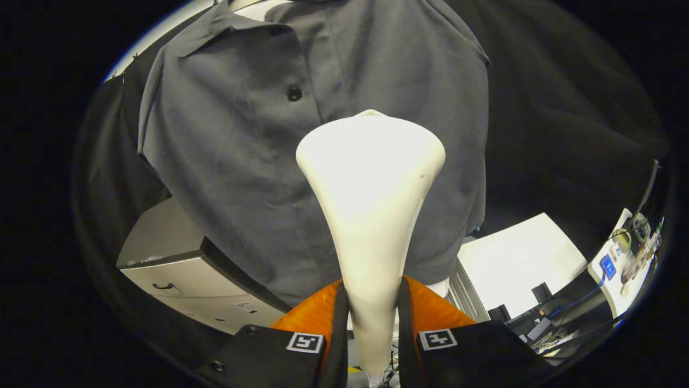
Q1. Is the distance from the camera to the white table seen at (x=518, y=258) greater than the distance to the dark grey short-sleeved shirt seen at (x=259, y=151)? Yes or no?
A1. Yes.

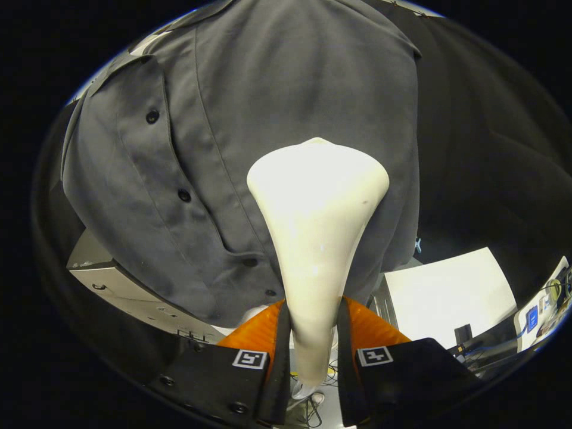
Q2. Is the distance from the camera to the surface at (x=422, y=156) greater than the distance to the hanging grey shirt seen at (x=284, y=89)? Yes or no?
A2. Yes.

